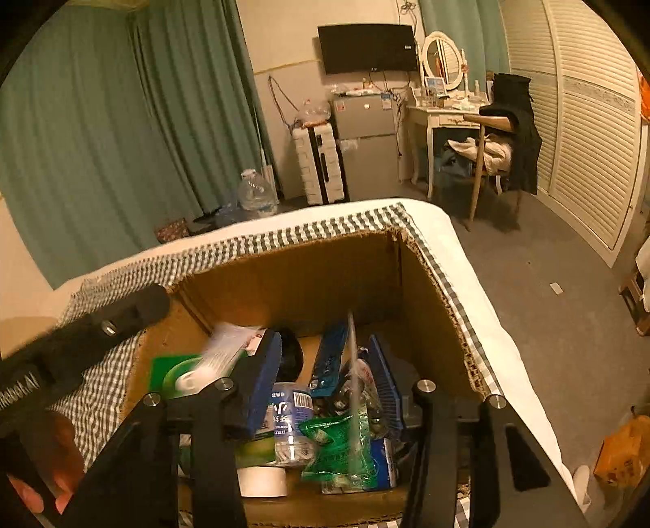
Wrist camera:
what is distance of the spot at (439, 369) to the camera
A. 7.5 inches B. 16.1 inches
A.

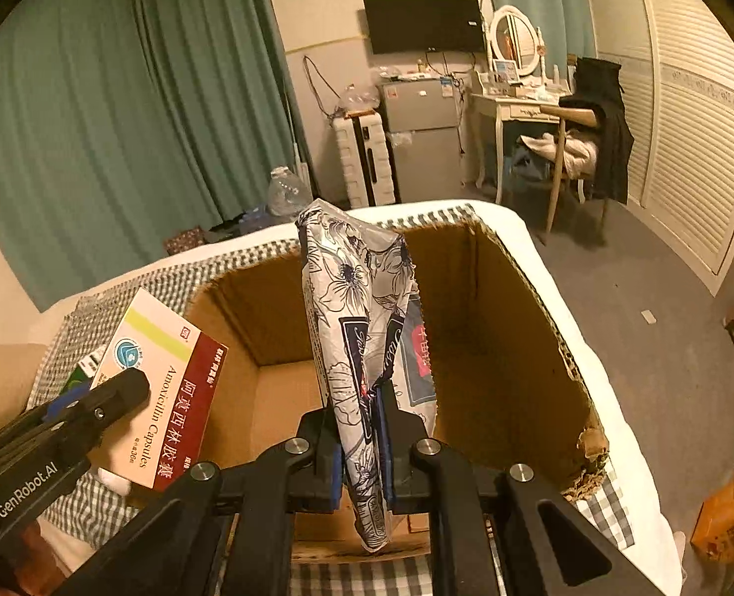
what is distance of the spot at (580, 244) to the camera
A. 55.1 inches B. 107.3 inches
A.

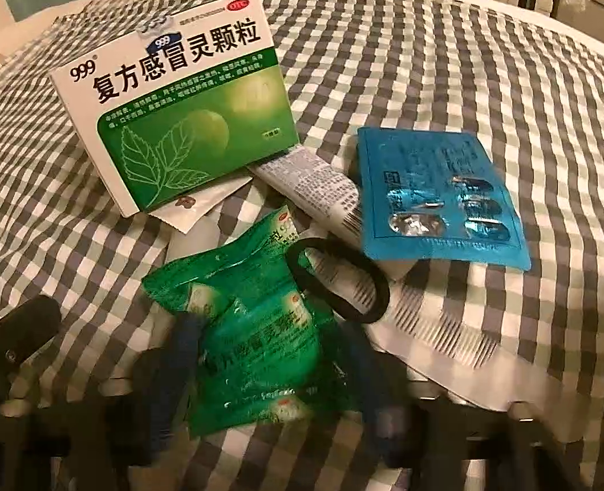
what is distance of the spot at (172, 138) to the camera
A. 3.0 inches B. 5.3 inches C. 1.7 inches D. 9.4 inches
B.

